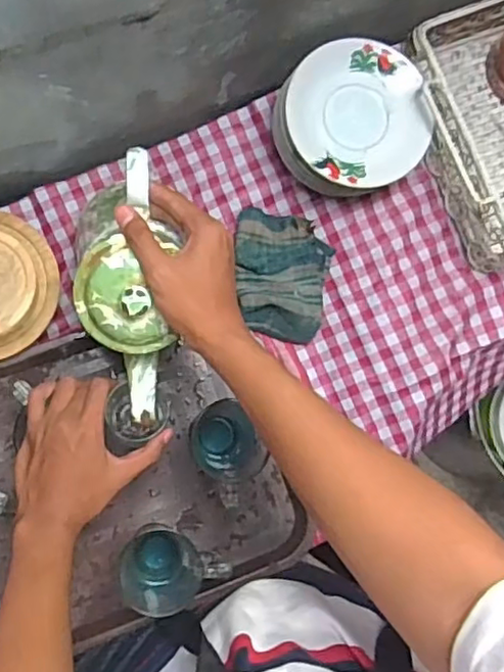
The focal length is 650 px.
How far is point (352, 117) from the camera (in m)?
0.64
